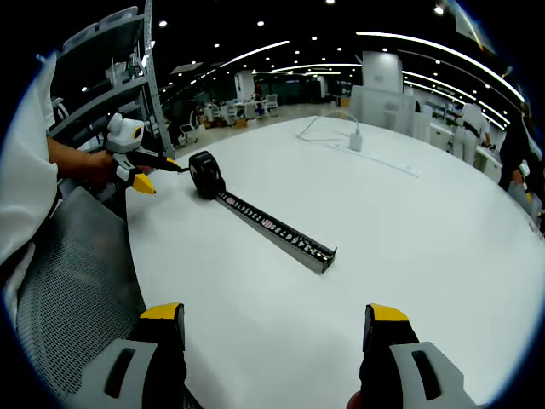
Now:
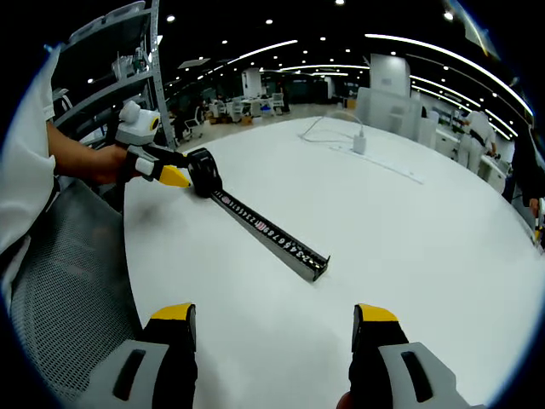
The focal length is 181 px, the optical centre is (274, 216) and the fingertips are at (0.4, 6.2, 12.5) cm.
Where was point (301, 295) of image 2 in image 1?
[308, 288]
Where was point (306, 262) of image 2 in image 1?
[315, 254]
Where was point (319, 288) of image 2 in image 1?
[327, 279]
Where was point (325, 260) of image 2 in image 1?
[332, 252]
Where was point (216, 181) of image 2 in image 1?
[219, 182]
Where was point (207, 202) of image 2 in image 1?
[211, 203]
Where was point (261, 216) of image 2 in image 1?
[267, 215]
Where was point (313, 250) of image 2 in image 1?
[320, 244]
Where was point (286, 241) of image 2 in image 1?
[293, 237]
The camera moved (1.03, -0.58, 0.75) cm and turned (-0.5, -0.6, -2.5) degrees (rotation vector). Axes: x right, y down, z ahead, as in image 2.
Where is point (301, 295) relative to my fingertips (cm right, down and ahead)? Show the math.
In image 1: (308, 288)
Lens distortion: small
Corrected for the turn = (308, 288) rotated by (0.5, 0.6, 2.5) degrees = (307, 288)
Parallax in y = 288 - 295 = -7 px, too small to triangulate
Depth by eye ≈ 17.0 cm
Right of the camera ≈ 2.8 cm
Down from the camera ≈ 8.0 cm
Offset = (right, down, depth) - fingertips = (2.8, 8.0, 17.0) - (0.4, 6.2, 12.5) = (2.4, 1.8, 4.5) cm
Between the fingers? no
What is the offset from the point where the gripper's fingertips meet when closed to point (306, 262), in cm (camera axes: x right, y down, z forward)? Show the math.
In image 1: (315, 254)
Lens distortion: small
Corrected for the turn = (315, 254) rotated by (0.5, 0.6, 2.5) degrees = (315, 254)
Parallax in x = 315 - 306 = 9 px, too small to triangulate
Depth by eye ≈ 18.8 cm
Right of the camera ≈ 3.5 cm
Down from the camera ≈ 4.9 cm
Offset = (right, down, depth) - fingertips = (3.5, 4.9, 18.8) - (0.4, 6.2, 12.5) = (3.1, -1.3, 6.3) cm
Between the fingers? no
